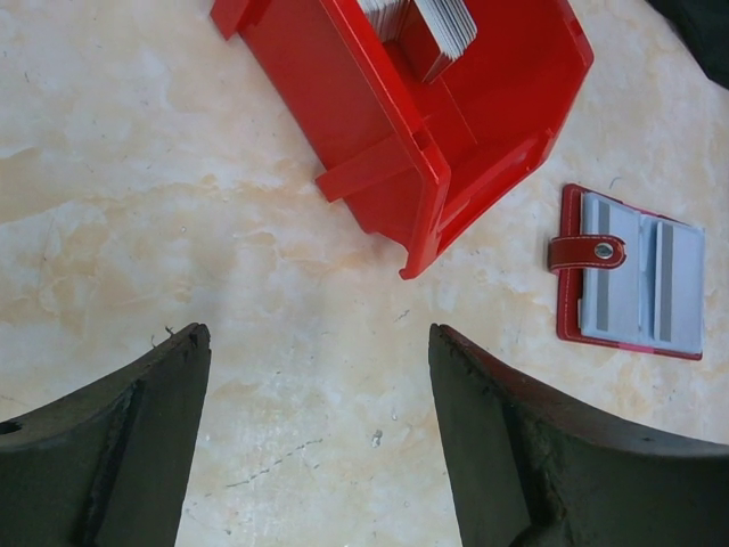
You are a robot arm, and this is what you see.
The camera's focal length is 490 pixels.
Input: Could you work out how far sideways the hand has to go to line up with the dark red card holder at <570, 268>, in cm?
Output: 16.2 to the right
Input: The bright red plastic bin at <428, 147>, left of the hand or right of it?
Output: right
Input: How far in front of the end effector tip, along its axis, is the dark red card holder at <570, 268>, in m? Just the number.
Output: 0.125
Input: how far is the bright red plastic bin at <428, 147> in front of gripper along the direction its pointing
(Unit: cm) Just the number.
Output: 7.0
